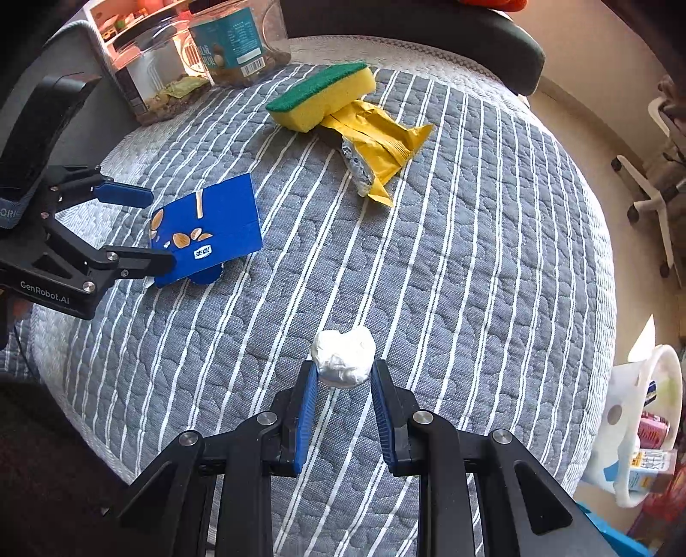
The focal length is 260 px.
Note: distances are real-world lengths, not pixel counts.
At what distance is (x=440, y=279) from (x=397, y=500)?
0.531ft

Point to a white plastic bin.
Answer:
(643, 424)

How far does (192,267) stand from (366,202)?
0.14 metres

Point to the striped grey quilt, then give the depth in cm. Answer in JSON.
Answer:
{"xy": [472, 257], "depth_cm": 18.4}

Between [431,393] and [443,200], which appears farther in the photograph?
[443,200]

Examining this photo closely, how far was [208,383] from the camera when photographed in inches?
6.41

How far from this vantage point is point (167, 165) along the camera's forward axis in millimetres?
221

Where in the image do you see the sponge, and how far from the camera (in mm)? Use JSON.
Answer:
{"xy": [326, 97], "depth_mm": 179}

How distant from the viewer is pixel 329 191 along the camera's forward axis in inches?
8.06

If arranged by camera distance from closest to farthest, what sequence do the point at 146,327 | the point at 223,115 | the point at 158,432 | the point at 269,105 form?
the point at 158,432, the point at 146,327, the point at 269,105, the point at 223,115

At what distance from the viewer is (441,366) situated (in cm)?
16.5

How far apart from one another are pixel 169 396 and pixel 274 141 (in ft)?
0.81

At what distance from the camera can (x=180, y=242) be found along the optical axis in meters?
0.15

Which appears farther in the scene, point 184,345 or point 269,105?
point 269,105

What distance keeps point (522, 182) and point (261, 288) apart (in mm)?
267

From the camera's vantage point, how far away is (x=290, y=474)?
6.3cm

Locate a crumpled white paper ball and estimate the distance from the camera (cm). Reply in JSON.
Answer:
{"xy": [342, 357], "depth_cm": 12.9}

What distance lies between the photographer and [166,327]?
0.17m

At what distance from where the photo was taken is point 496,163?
21.1 cm

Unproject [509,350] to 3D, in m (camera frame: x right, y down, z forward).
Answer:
(0.124, 0.038, 0.169)

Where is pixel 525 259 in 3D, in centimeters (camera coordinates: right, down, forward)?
(15.3, -3.4, 18.5)

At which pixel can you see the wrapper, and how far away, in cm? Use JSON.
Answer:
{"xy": [377, 146], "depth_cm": 19.5}
